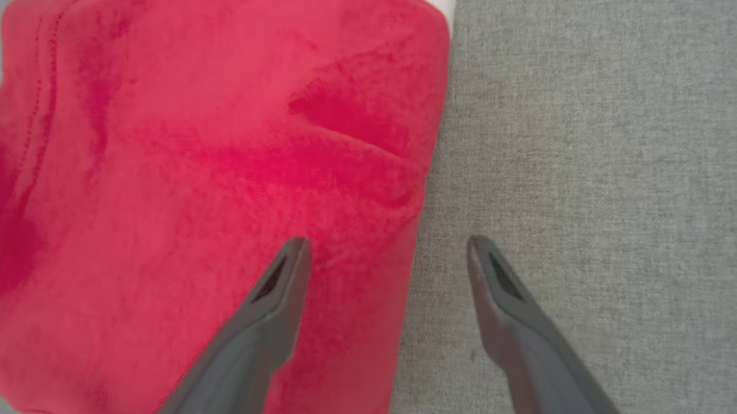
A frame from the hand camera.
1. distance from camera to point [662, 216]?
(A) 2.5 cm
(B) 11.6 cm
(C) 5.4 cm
B
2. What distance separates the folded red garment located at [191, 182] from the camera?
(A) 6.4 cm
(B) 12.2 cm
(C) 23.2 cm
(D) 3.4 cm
B
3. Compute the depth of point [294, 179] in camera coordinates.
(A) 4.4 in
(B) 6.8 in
A
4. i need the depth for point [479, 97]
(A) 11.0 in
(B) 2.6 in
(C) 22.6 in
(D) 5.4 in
D
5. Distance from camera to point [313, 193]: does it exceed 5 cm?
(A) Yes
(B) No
A
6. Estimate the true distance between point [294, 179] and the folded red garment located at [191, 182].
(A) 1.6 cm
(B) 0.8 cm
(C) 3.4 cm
C
